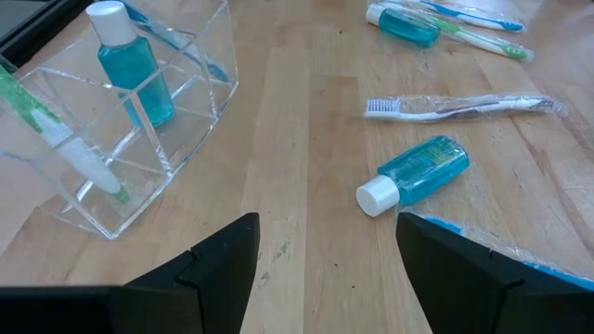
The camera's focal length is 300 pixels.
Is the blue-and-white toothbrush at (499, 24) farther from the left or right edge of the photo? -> left
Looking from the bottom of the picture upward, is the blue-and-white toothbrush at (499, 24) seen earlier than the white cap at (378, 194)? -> no
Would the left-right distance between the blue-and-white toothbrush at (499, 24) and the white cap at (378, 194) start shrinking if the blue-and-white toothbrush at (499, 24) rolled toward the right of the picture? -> no
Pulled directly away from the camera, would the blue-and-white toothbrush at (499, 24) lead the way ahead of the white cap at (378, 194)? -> yes
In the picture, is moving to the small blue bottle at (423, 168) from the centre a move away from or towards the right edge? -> towards
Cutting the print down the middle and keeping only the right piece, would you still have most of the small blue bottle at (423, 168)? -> yes
